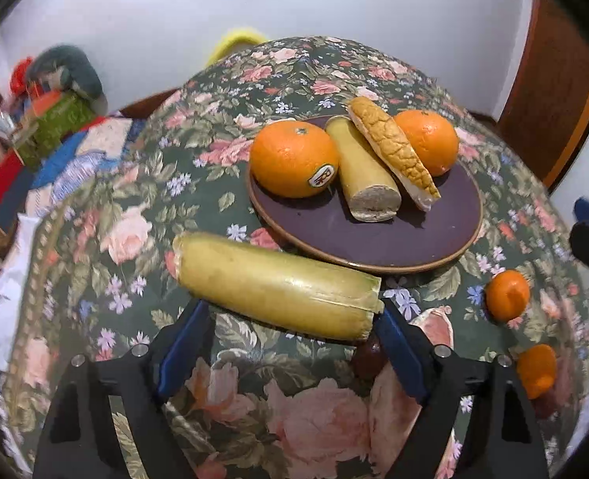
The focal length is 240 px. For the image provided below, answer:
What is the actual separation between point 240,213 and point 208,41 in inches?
51.50

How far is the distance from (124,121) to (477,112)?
96.02 inches

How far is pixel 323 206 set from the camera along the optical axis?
0.561 ft

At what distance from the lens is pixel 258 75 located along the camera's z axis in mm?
363

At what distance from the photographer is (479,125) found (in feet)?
1.039

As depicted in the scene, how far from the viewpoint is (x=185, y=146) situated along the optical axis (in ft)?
0.676

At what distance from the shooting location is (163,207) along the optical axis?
162 mm

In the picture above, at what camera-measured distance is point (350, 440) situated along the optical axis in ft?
0.278

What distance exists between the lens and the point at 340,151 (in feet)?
0.558

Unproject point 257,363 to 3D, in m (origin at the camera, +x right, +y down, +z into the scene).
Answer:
(-0.019, 0.064, 0.111)

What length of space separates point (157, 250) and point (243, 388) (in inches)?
4.01

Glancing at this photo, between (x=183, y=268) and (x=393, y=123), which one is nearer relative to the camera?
(x=183, y=268)

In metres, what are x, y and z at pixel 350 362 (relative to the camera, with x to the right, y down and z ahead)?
(0.030, 0.064, 0.113)

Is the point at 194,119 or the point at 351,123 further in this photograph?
the point at 194,119

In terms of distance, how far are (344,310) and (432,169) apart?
14.2cm

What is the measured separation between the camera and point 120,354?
0.318 feet

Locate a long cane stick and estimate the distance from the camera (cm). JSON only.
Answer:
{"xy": [278, 286], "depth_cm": 10.8}

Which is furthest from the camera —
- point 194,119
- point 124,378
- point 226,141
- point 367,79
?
point 367,79
